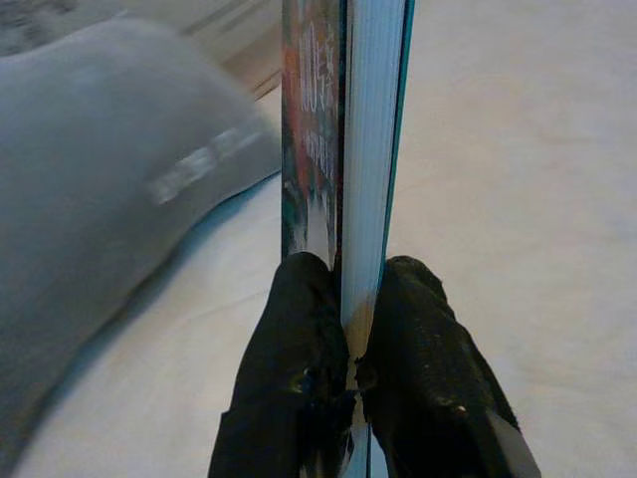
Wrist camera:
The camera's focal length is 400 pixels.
Q: When you look at this picture and think about how far things are from the camera, which would you say is nearer, pixel 317,306 or pixel 553,182?
A: pixel 317,306
Q: how far past pixel 100,399 is pixel 480,141, depth-wise
No need to be exact.
A: 139 mm
Q: Of the two, pixel 184,179 and pixel 562,119, which is closest to the camera?
A: pixel 184,179
Q: How far from pixel 480,141 is pixel 100,399? No need to be exact.
A: 430 mm
Q: Give me the range from the camera to pixel 39,25. No need to be exact.
A: 411 mm
